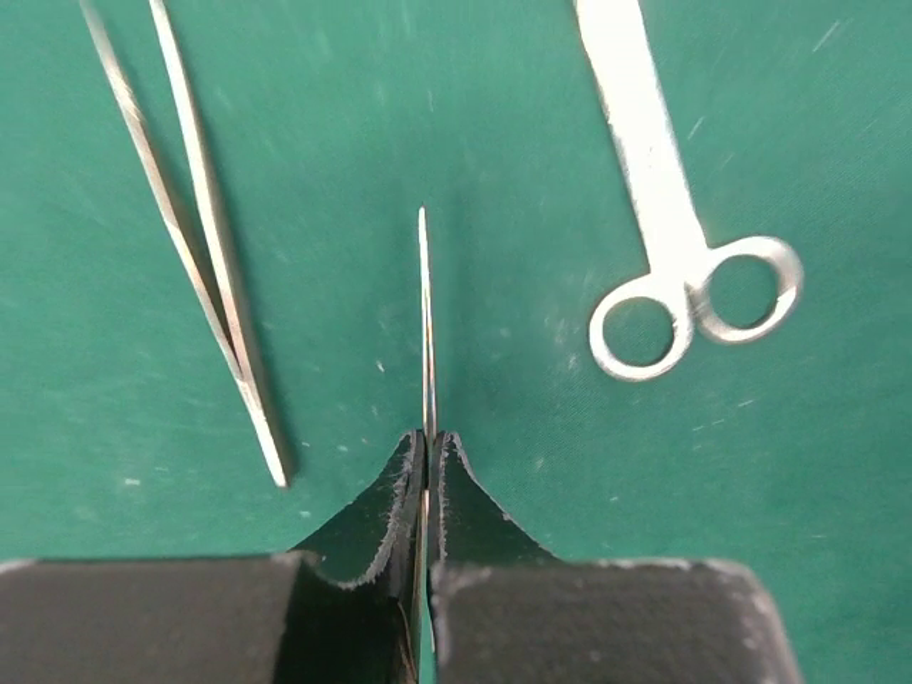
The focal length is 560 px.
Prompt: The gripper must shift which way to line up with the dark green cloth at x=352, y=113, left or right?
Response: left

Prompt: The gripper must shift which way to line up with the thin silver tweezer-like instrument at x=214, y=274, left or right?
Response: left

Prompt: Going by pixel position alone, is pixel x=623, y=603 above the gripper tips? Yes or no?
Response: no

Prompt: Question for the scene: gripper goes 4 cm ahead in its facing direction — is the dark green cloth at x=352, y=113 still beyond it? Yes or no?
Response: yes

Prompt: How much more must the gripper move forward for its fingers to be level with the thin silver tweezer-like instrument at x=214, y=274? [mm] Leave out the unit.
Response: 34

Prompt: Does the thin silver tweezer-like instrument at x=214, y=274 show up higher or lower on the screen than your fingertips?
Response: higher

